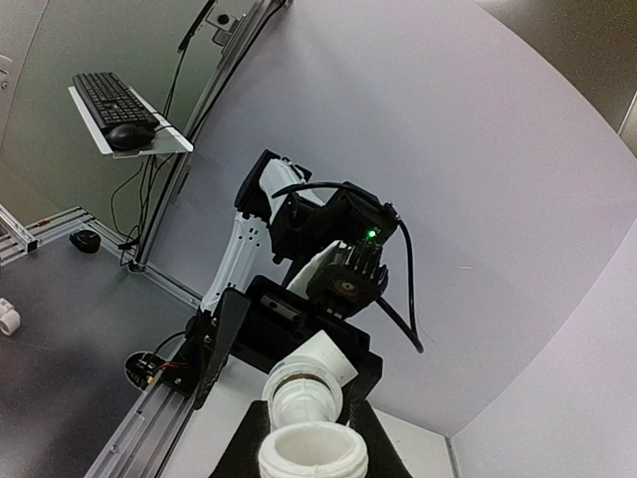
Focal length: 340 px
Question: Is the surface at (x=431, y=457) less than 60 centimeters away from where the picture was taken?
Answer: No.

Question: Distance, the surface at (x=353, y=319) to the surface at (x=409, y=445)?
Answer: Roughly 39.4 centimeters.

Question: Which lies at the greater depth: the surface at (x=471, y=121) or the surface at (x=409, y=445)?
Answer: The surface at (x=409, y=445).

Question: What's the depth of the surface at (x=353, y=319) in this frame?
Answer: Roughly 80.9 centimeters.

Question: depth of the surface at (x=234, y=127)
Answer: Roughly 70.7 centimeters.

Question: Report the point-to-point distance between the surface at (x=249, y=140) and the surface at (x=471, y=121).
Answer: Roughly 48.2 centimeters.

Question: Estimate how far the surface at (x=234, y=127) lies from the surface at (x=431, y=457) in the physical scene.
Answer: Roughly 97.5 centimeters.

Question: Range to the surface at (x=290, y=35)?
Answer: Roughly 63.4 centimeters.

